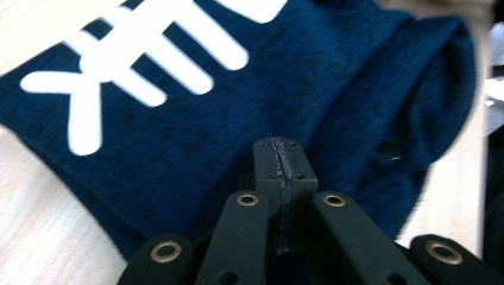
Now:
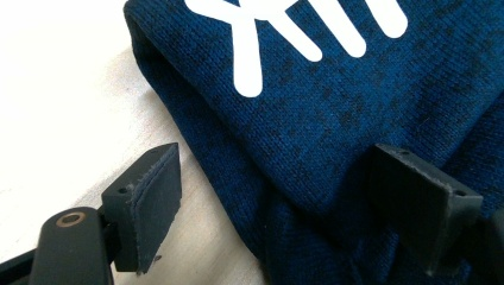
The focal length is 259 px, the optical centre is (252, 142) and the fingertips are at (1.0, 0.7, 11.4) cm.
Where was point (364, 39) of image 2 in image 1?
[210, 76]
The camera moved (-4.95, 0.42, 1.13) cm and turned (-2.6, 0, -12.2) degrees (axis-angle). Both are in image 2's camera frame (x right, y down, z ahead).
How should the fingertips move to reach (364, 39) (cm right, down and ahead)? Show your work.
In image 1: (210, 76)
Lens distortion: small
Without the rotation = (210, 76) rotated by (2.6, 0, 12.2) degrees = (226, 56)
Disparity in x = 226 - 364 = -138 px
Pixels from centre = 226 - 252 = -26 px
Depth = (focal length * move right - pixels from centre * move ahead) / disparity = (259 * (-4.95) - (-26) * 1.13) / (-138) = (-1282.05 - (-29.38)) / (-138) = -1252.67 / (-138) = 9.1 cm
Right of the camera = (x - centre x) * depth / focal length = (364 - 252) * 9.1 / 259 = 3.9 cm
Down from the camera = (y - centre y) * depth / focal length = (39 - 142) * 9.1 / 259 = -3.6 cm
From the fingertips = (right, down, depth) - fingertips = (3.9, -3.6, 9.1) - (1.0, 0.7, 11.4) = (2.9, -4.3, -2.3) cm
Between the fingers? no
